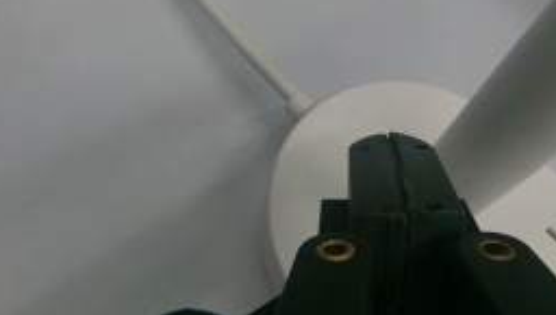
Of point (x=11, y=66) and point (x=394, y=205), the lower depth value goes to point (x=394, y=205).
As far as I can tell, point (x=185, y=77) is 196 mm from the camera.
The straight-line distance between point (x=374, y=200) and point (x=394, y=205) is 3 mm.
The z-distance from the camera to point (x=198, y=48) is 202 mm.
